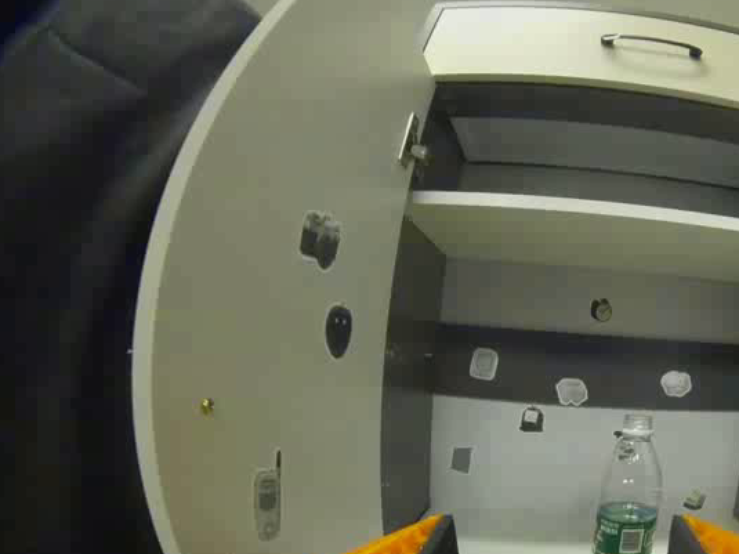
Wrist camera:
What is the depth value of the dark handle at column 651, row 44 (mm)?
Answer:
349
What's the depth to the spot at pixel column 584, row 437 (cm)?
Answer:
51.8
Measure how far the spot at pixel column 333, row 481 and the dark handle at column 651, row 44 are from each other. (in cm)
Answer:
54.9
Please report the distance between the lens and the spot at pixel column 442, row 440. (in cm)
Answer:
60.2
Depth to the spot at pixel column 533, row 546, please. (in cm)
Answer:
42.8
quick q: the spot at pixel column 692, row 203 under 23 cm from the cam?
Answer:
no
